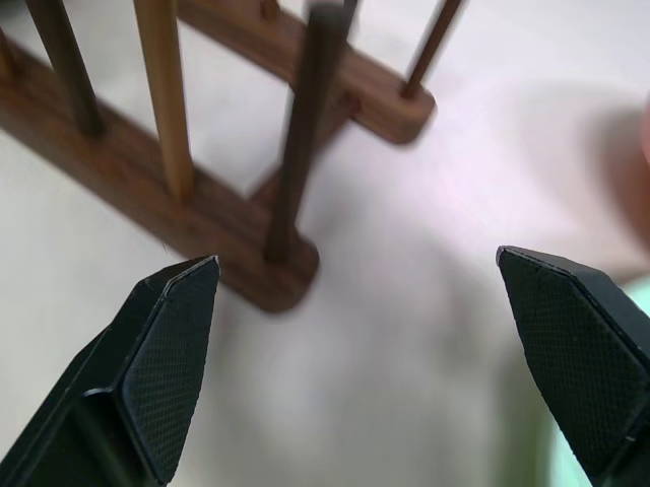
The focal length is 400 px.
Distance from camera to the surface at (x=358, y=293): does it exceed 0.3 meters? No
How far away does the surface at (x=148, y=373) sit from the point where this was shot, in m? ~0.063 meters
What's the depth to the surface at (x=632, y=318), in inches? ~2.6 inches
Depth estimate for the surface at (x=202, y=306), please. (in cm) ~8.9 centimeters
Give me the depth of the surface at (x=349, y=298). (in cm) ~14.3 centimeters
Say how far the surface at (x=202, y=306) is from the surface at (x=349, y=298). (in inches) ~2.6 inches
